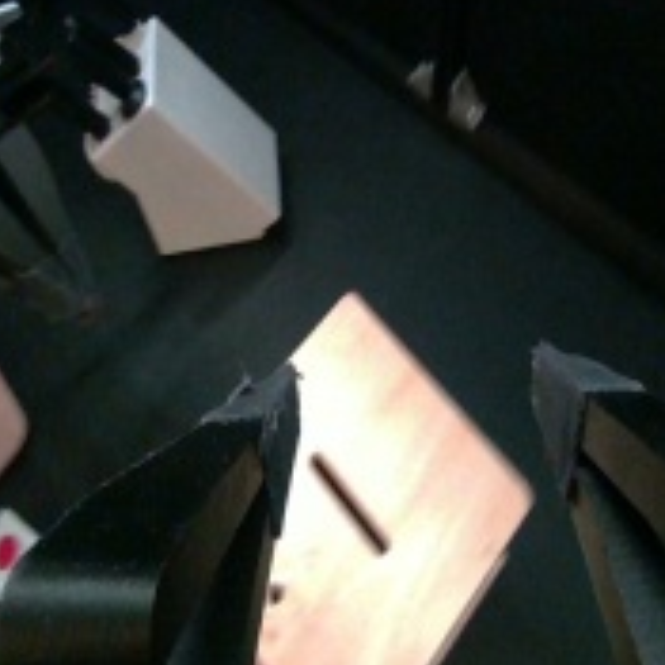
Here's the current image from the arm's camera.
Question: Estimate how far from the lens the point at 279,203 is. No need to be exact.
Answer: 51 cm

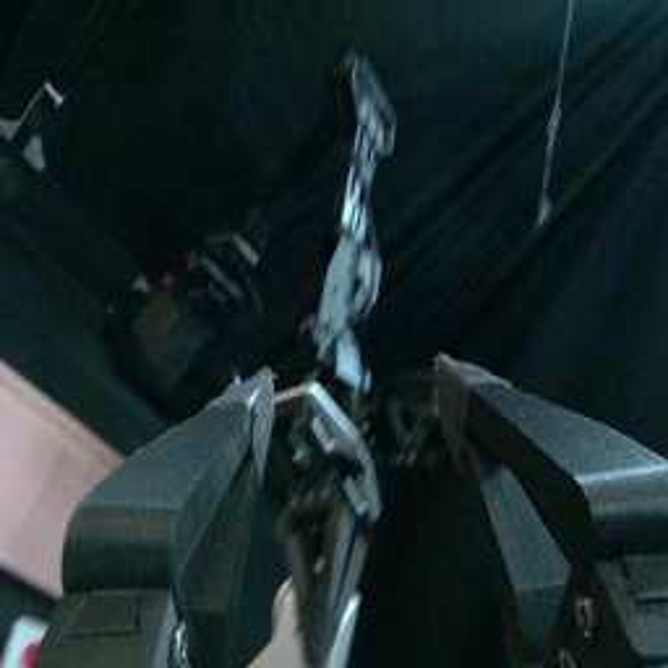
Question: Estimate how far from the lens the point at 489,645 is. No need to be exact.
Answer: 63 cm

